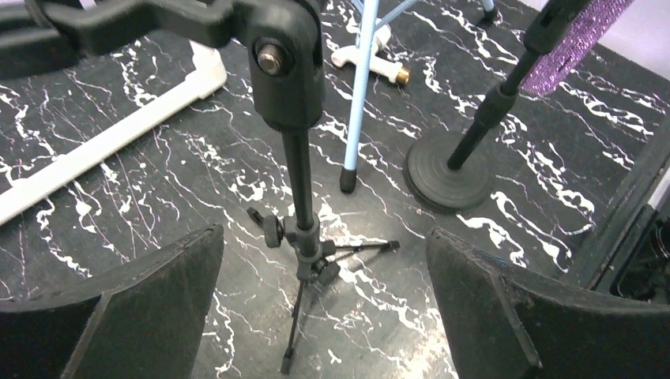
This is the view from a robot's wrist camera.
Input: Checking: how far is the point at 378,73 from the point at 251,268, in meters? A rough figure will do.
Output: 0.31
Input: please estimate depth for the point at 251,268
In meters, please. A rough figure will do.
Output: 0.37
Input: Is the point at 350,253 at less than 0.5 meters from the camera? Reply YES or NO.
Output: YES
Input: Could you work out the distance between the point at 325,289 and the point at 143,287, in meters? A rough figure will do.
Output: 0.29
